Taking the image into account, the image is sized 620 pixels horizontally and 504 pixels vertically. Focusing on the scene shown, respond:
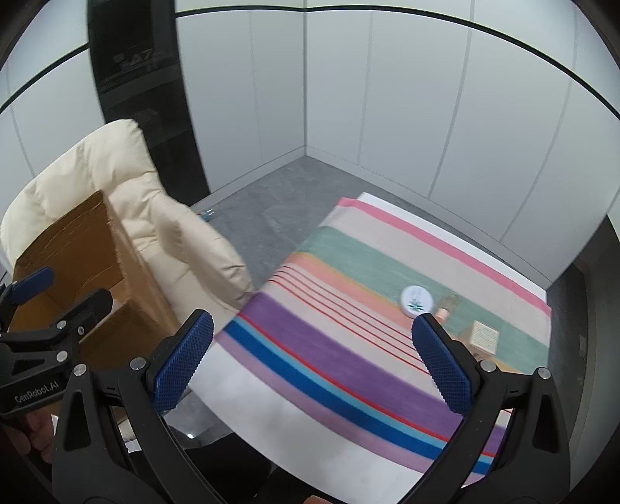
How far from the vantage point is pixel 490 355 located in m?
0.247

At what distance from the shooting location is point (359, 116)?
1.160m

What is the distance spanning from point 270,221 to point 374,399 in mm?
997

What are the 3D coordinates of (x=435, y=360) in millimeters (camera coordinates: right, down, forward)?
(51, 47, 79)

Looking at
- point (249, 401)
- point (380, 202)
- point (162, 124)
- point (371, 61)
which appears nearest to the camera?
point (249, 401)

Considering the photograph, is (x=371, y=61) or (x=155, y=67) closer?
(x=155, y=67)

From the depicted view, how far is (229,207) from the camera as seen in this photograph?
4.058 ft

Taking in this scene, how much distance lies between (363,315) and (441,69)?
1.047 meters

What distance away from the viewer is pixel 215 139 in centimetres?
104.0

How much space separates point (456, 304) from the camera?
14.15 inches

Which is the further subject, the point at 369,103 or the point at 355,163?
the point at 355,163

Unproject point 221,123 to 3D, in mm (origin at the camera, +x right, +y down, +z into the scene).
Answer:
(-446, -596, 1008)

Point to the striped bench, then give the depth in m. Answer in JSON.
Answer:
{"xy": [348, 349], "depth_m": 0.319}

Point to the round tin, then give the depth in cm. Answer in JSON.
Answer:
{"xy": [417, 300], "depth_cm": 35.2}

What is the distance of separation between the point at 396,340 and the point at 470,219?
104.0 cm

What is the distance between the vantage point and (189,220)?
15.40 inches

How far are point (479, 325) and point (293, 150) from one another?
4.908 ft

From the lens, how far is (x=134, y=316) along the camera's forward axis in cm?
18.5

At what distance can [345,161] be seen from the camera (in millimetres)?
1426
